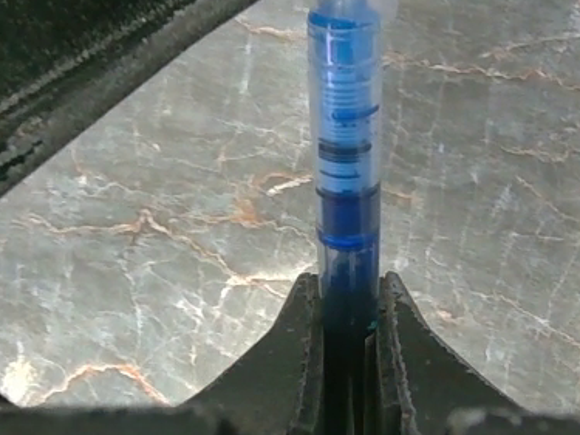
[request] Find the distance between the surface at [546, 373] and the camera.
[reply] about 23 centimetres
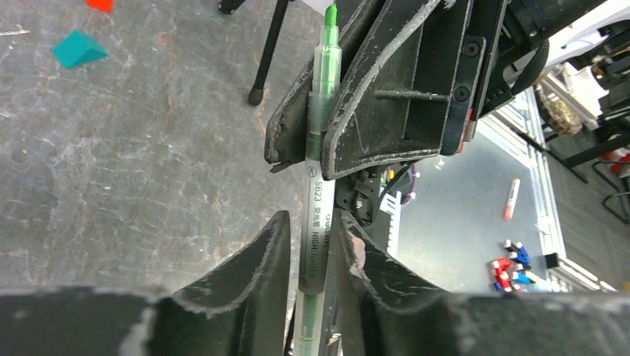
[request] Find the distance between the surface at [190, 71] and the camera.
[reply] about 47 centimetres
